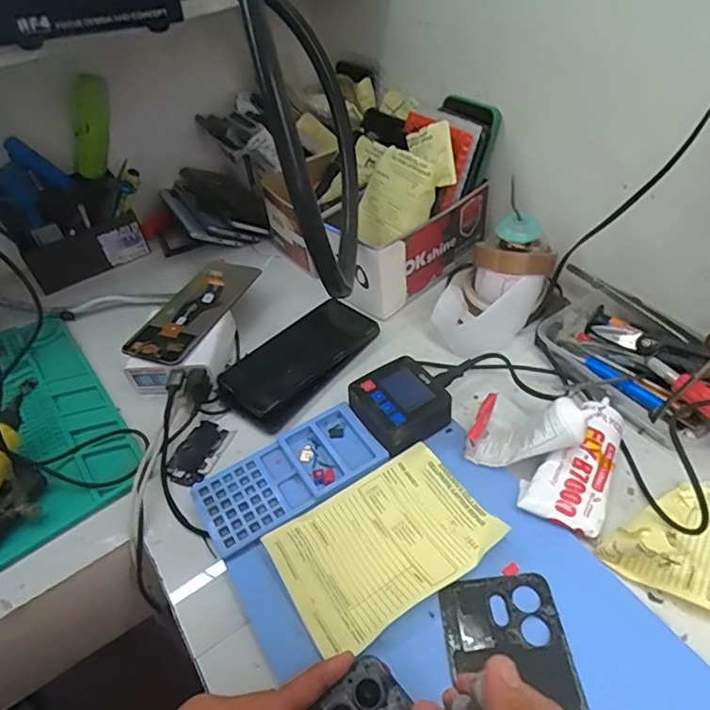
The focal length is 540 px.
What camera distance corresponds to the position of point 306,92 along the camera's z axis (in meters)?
0.671

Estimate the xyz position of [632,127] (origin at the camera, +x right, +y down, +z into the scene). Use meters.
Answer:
(0.421, -0.345, 0.817)

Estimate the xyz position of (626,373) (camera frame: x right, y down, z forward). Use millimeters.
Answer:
(237, 16, 469)

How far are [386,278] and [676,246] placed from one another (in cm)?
26.4

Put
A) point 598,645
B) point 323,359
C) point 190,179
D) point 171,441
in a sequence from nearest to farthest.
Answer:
point 598,645 → point 171,441 → point 323,359 → point 190,179

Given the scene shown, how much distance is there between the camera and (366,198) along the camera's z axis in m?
0.576

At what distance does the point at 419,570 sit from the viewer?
379mm

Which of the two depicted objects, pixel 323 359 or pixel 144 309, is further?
pixel 144 309

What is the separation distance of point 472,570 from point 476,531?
0.100 feet

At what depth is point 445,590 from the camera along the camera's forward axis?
36.5 cm

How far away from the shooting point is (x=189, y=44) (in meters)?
0.568

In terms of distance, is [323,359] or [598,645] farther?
[323,359]

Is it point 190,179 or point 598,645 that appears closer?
point 598,645

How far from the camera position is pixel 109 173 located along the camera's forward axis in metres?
0.709

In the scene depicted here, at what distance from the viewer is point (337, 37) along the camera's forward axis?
2.542ft

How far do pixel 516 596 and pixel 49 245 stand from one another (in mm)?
634

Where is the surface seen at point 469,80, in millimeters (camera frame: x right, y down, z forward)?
(151, -361, 708)

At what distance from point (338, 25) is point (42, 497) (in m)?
0.706

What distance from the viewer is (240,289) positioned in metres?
0.572

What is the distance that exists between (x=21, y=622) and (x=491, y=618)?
34.6 cm

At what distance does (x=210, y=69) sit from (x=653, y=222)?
52.4cm

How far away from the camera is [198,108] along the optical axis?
716 millimetres

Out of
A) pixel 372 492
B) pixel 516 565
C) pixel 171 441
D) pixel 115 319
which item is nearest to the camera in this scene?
pixel 516 565
